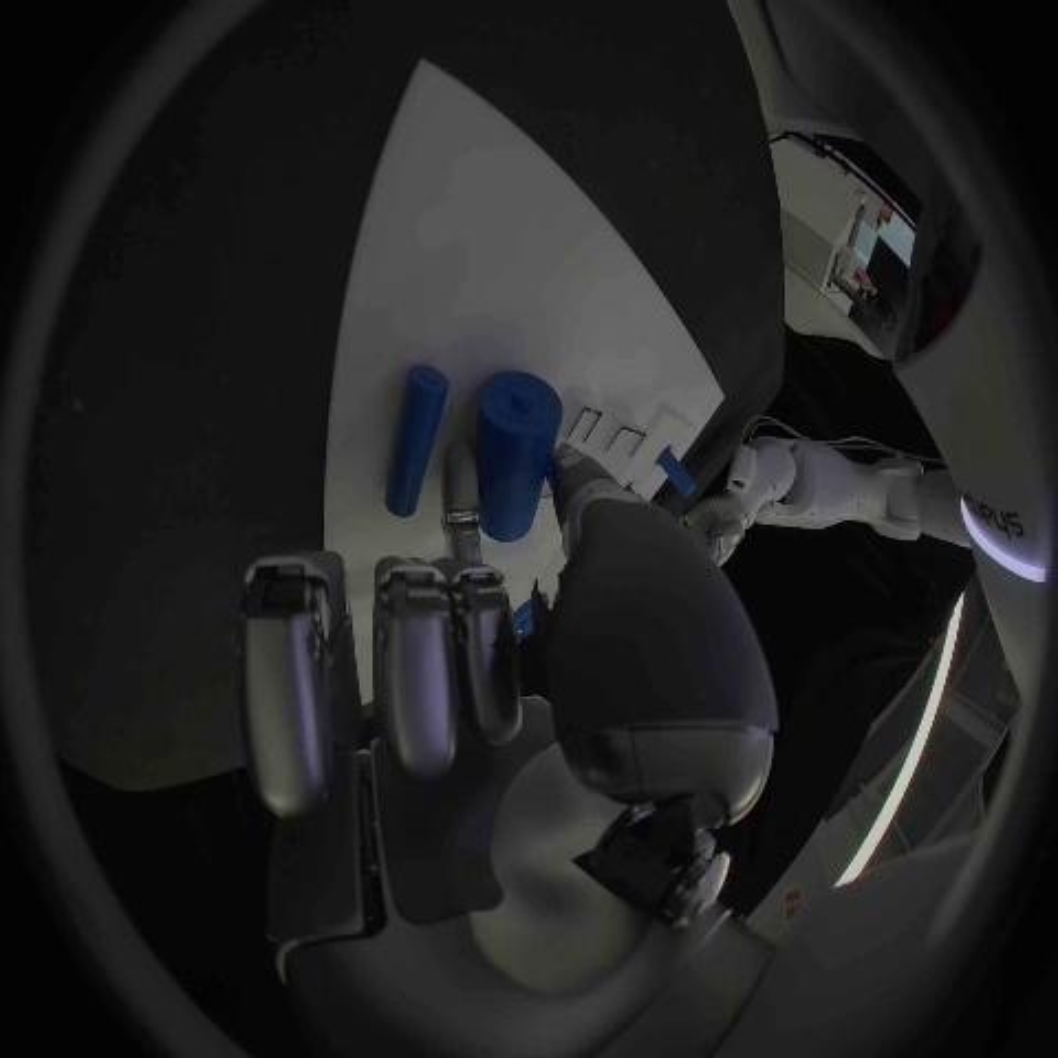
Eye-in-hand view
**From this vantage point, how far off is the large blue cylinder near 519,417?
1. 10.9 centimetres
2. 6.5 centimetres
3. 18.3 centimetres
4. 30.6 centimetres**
1. 10.9 centimetres

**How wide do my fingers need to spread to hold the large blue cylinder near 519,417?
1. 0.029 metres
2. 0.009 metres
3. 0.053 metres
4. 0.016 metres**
1. 0.029 metres

